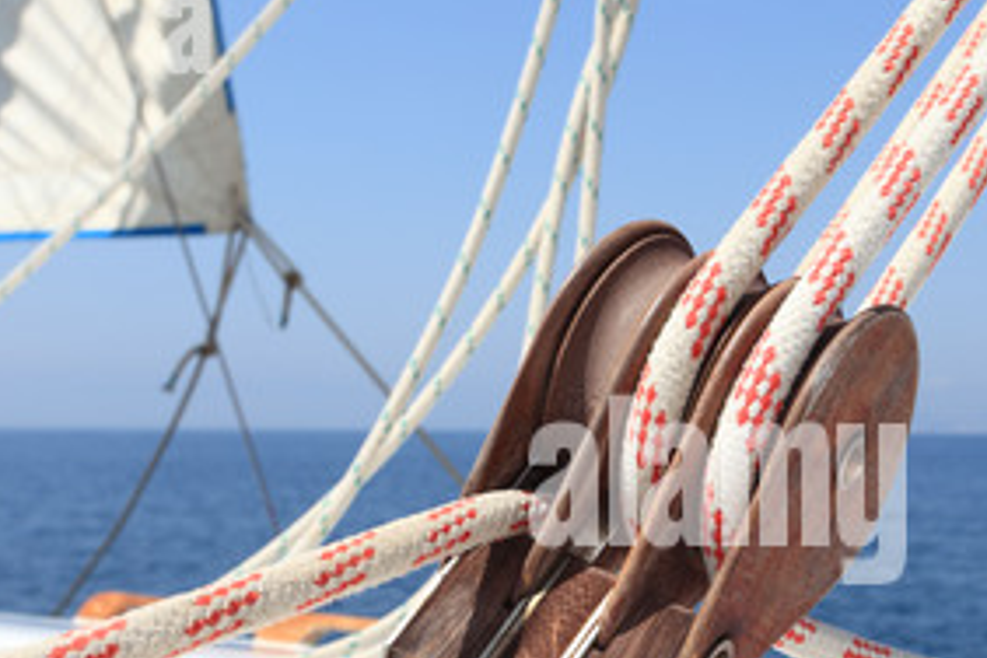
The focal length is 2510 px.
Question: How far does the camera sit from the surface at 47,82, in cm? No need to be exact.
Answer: 352

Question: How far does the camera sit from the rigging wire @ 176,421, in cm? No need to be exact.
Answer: 395

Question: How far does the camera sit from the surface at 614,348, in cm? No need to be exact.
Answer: 161

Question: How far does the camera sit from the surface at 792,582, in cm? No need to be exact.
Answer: 156

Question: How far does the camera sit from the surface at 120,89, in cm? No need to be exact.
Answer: 358

